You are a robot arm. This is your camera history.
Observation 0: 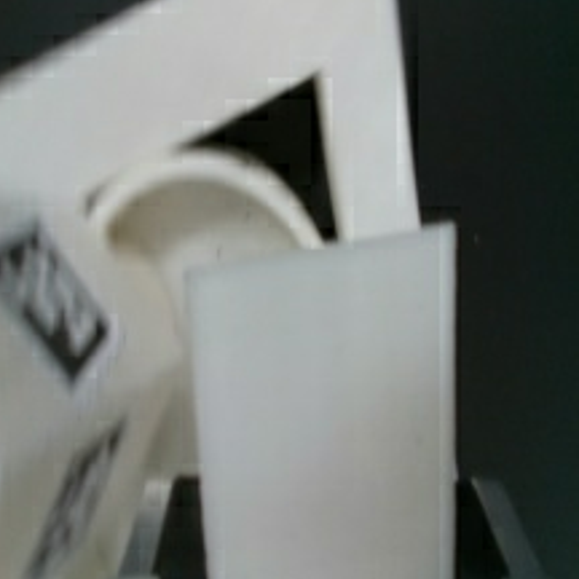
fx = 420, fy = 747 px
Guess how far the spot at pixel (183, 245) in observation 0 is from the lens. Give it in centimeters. 14.2
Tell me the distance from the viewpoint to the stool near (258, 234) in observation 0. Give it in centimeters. 14.0
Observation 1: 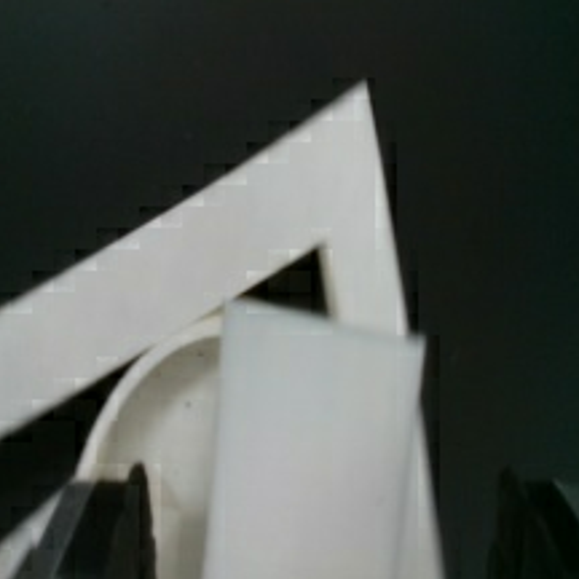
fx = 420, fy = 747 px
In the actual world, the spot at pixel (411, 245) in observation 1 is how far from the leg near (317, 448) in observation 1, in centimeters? 10.0
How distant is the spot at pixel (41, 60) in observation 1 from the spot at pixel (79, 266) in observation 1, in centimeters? 5.0
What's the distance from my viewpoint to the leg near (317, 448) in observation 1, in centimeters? 7.2
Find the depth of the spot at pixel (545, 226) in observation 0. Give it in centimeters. 14.6
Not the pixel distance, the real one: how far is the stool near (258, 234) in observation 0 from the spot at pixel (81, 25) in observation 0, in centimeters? 6.8
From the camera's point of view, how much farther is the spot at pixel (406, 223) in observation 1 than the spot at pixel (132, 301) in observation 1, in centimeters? 3.1
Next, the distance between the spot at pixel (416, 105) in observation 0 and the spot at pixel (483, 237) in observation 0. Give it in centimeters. 3.5
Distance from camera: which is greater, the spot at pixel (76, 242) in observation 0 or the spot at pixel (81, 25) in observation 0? spot at pixel (81, 25) in observation 0
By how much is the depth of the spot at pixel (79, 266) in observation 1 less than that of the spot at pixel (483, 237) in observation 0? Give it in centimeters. 2.1
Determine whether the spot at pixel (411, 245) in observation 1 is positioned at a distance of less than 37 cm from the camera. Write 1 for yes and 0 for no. 1
